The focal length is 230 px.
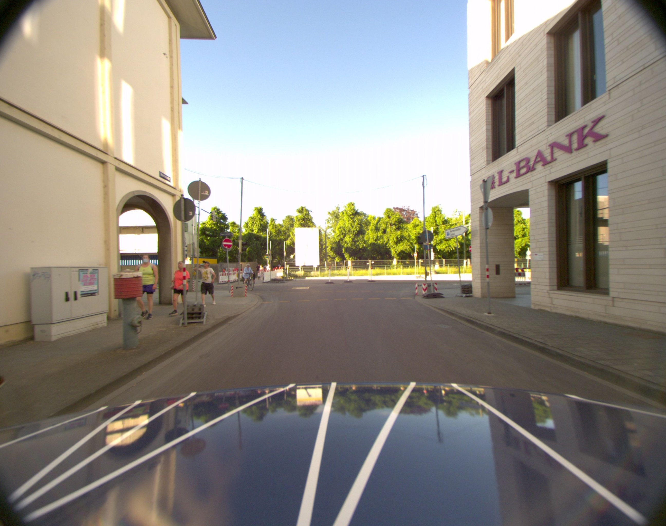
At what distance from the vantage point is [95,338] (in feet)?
16.8

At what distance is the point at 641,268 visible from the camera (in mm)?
4572

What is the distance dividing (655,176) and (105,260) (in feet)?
39.4

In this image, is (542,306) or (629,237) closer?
(629,237)

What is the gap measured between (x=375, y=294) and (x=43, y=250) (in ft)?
37.6

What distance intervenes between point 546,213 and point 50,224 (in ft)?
39.1

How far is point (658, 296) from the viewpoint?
434cm

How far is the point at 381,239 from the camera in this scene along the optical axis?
43162 millimetres

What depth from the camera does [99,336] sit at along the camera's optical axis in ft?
17.1

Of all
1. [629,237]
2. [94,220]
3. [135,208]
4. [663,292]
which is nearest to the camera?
[663,292]

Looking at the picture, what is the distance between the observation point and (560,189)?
249 inches

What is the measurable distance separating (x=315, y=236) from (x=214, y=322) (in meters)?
24.3

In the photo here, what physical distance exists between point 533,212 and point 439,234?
100 ft

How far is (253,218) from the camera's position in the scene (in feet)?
112

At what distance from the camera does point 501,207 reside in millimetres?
9081

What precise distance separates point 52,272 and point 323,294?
30.6ft

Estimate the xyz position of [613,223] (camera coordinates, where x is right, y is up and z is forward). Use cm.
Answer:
(596, 91, 500)

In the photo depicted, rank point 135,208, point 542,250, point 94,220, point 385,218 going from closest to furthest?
point 94,220
point 542,250
point 135,208
point 385,218

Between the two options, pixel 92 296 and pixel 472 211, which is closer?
pixel 92 296

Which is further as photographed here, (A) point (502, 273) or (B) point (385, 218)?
(B) point (385, 218)

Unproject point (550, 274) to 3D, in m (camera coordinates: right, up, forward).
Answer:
(5.95, -0.26, 6.45)

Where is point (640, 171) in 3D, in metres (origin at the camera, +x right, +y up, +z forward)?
(5.96, 1.82, 4.55)

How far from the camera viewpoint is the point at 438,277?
28.7 metres
